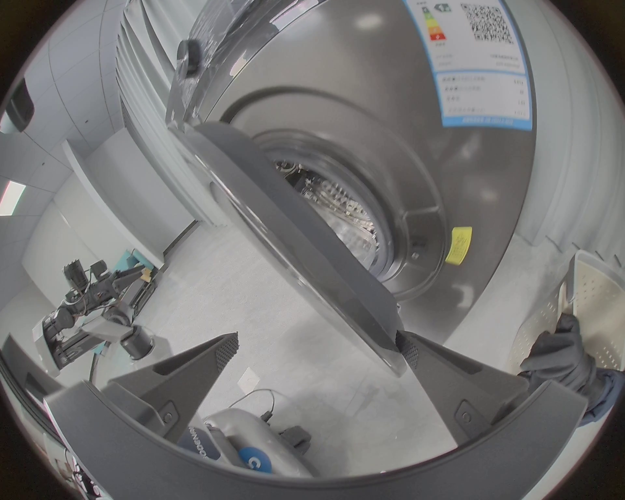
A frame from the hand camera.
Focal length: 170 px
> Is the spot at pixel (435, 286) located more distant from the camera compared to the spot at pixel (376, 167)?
yes
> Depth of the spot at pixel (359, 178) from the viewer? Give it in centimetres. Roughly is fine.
16 cm.
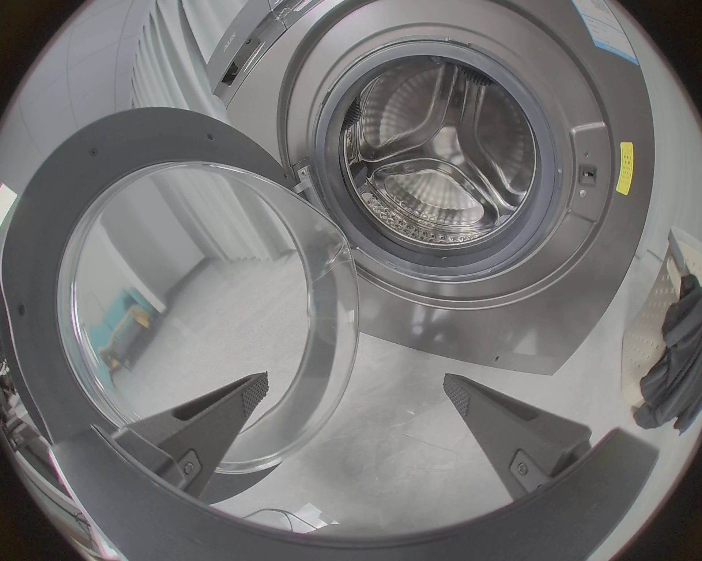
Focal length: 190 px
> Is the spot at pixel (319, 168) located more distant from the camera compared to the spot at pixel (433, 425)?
no
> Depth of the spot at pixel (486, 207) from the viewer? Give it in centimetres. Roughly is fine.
41 cm.
